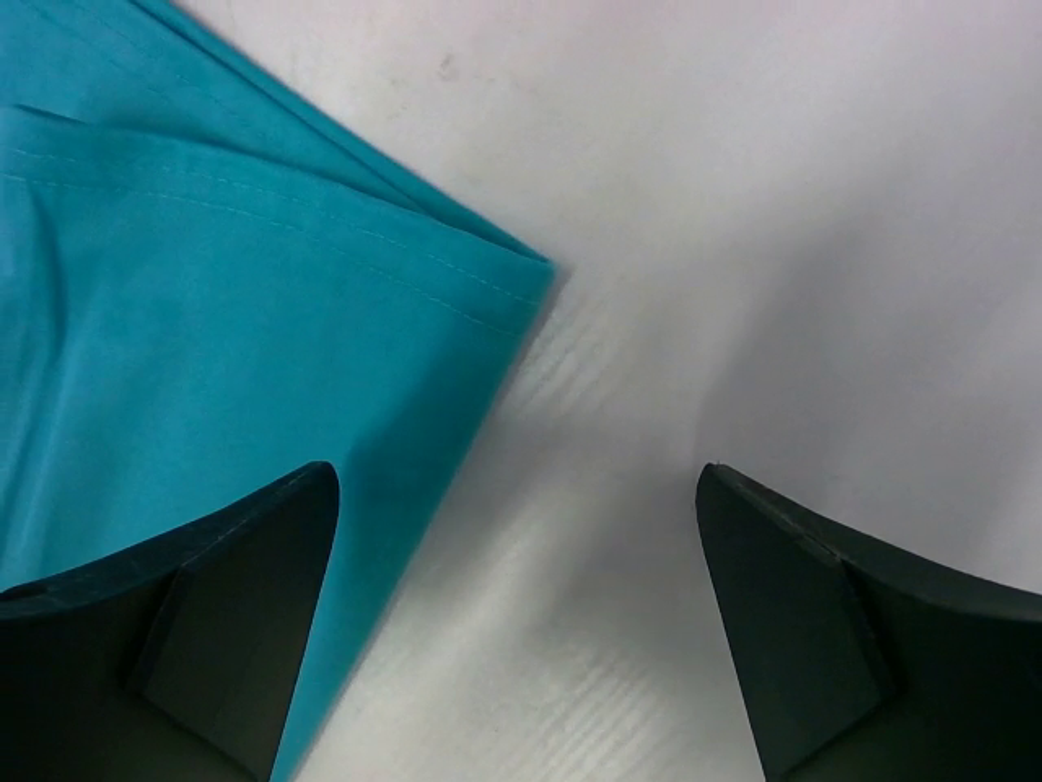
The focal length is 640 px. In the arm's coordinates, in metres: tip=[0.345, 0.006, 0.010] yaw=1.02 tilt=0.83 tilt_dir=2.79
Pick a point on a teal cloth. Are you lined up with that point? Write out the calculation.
Teal cloth: at (240, 300)
Spot straight below the gripper: (512, 463)
Error right in the image ≈ -0.073 m
Error up in the image ≈ 0.040 m
Image right, in the arm's axes = (cos(yaw), sin(yaw)) = (cos(1.02), sin(1.02)) = (0.523, 0.852)
Image up, in the arm's axes = (-sin(yaw), cos(yaw)) = (-0.852, 0.523)
Move = error right * image right + error up * image up = -0.073 * (0.523, 0.852) + 0.040 * (-0.852, 0.523) = (-0.072, -0.041) m
New position = tip + move = (0.345, 0.006) + (-0.072, -0.041) = (0.273, -0.035) m
Distance to move = sqrt((-0.072)^2 + (-0.041)^2) = 0.083 m
Lined up (within 0.02 m)? 0.083 >= 0.02, so no
